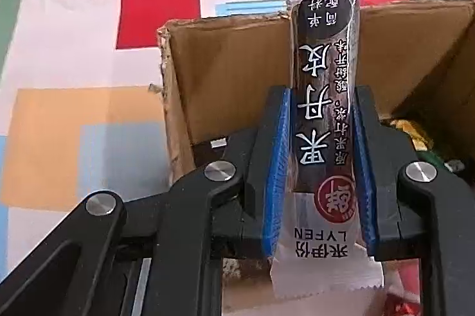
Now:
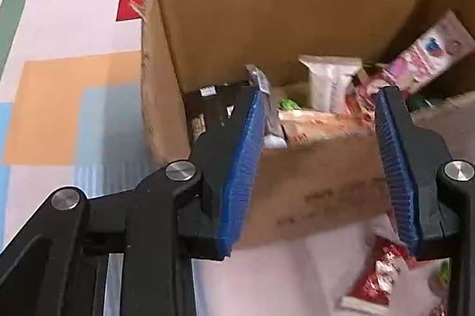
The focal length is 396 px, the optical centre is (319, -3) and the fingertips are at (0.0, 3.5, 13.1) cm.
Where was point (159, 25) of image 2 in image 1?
[174, 84]
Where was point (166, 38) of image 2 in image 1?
[179, 94]
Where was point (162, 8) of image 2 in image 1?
[178, 67]
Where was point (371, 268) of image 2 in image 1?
out of view
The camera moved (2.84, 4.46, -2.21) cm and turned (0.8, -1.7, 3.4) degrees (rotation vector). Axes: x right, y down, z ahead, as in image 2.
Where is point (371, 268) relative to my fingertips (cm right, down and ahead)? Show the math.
Match in image 1: out of view, so can't triangulate
Estimated depth: about 22.0 cm
Right of the camera: about 3.5 cm
Down from the camera: about 18.3 cm
Offset = (right, down, depth) - fingertips = (3.5, 18.3, 22.0) - (0.0, 3.5, 13.1) = (3.5, 14.8, 8.9) cm
Between the fingers? no
